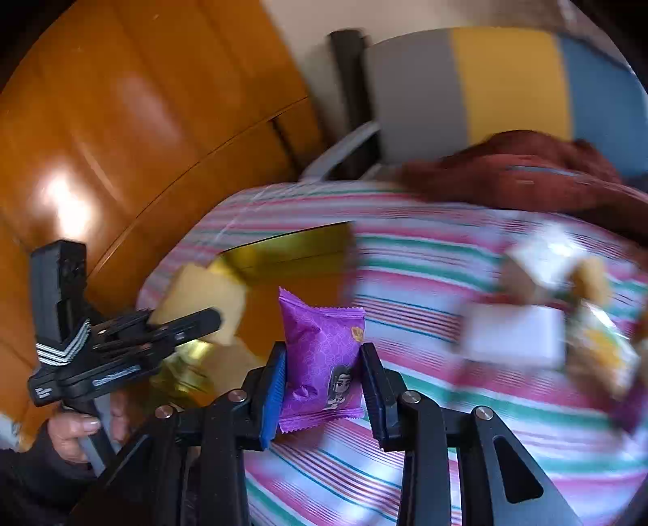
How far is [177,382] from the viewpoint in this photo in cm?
29.7

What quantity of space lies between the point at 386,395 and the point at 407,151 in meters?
0.999

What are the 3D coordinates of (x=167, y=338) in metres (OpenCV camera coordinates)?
(-0.107, 0.038, 0.144)

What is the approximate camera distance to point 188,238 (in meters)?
0.736

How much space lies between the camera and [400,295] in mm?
281

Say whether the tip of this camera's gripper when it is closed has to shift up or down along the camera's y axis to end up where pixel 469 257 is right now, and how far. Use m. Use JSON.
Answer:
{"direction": "up", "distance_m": 0.069}

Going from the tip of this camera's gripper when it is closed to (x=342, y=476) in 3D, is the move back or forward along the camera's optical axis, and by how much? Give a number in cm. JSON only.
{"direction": "forward", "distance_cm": 4.5}

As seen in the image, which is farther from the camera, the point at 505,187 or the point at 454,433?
the point at 505,187

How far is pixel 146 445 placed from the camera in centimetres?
5.0

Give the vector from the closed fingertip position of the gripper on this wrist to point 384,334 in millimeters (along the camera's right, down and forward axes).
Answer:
(65, 18, 129)

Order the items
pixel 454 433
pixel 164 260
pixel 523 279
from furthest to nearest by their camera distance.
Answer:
pixel 164 260
pixel 523 279
pixel 454 433

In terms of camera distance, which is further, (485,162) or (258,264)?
(258,264)

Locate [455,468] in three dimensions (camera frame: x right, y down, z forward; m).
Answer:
(0.104, 0.145, 0.134)

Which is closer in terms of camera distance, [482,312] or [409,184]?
[482,312]

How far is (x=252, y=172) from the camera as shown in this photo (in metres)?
1.043

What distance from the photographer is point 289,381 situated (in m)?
0.109

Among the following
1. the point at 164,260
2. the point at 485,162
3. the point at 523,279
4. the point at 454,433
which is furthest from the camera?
the point at 164,260

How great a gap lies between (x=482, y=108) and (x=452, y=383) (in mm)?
839

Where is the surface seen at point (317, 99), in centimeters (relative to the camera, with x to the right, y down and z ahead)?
(-3.1, -108.1, 116.7)

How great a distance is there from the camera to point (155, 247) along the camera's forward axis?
79.1cm

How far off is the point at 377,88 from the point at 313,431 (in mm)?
1061

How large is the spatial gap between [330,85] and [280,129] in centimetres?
41.2

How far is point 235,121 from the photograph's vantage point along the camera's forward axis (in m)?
0.892

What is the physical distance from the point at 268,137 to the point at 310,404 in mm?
1232

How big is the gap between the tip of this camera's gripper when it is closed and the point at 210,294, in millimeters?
116

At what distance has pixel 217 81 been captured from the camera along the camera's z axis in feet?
2.440

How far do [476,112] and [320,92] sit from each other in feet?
3.068
